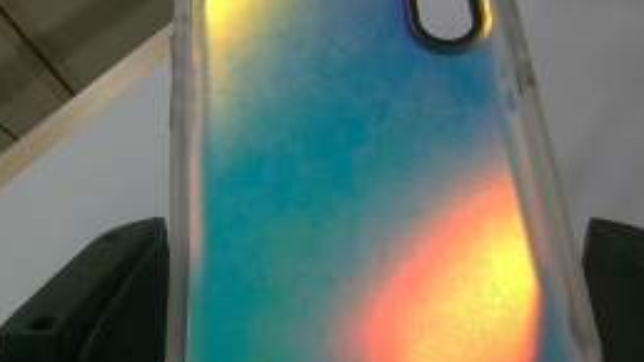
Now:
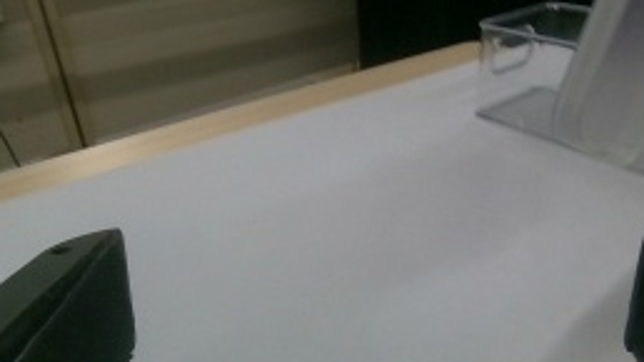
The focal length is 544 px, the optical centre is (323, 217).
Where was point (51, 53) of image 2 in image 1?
[4, 22]
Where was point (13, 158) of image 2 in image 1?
[14, 138]
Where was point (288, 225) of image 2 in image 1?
hidden
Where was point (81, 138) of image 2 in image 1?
[73, 96]
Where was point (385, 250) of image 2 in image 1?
hidden
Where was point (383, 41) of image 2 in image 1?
out of view
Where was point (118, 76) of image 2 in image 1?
[80, 19]
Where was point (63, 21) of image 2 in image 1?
out of view
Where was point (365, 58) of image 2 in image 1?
out of view
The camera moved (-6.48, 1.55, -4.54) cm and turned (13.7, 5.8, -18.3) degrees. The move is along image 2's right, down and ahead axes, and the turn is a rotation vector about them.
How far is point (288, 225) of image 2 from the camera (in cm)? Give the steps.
Match in image 1: hidden, so can't triangulate
Depth by eye ≈ 31.5 cm
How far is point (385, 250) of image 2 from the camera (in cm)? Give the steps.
Match in image 1: hidden, so can't triangulate
Depth by eye ≈ 29.1 cm
